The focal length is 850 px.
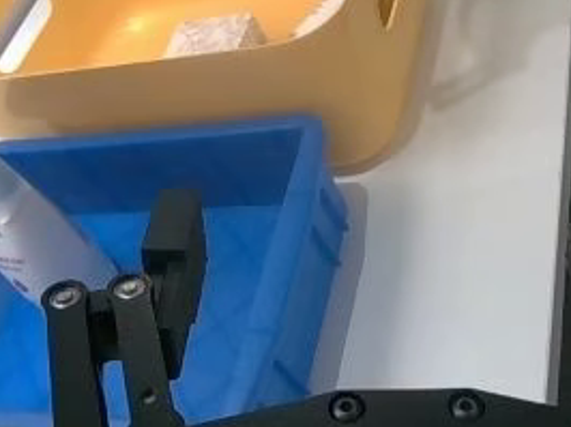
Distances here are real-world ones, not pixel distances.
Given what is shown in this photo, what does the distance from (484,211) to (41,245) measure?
0.245m

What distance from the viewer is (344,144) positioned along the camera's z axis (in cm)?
49.0

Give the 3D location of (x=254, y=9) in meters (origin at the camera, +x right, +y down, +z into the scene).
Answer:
(-0.022, -0.148, 0.603)

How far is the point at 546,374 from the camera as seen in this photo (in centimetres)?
40.5

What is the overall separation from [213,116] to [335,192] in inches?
3.20

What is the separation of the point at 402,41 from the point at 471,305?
0.586 ft

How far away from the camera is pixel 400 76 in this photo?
0.523 meters

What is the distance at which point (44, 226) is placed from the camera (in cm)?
47.5

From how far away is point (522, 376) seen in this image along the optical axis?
0.406 m

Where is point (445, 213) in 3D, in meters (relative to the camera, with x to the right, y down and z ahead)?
(0.091, 0.000, 0.477)

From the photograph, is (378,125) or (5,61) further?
(5,61)

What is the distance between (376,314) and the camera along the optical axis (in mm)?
455

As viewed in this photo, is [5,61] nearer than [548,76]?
No

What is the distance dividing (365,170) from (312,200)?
0.096 metres

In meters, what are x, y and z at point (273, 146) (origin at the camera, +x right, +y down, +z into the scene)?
(-0.006, -0.038, 0.475)

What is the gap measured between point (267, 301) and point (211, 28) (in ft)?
0.842

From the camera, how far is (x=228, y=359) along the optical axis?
46.4cm

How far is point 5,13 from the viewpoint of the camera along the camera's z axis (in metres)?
0.554

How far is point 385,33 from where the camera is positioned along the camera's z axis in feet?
1.605

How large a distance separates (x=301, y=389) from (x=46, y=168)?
0.226 m

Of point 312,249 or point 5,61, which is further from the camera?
point 5,61
